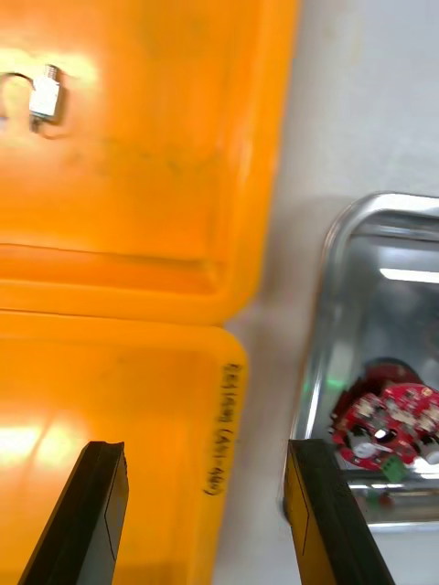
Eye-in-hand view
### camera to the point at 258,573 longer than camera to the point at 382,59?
Yes.

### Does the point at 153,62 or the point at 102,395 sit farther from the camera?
The point at 102,395.

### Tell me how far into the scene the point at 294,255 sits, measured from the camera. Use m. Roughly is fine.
0.25m.

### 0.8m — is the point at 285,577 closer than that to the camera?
Yes.

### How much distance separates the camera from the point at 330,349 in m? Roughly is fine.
0.27m.

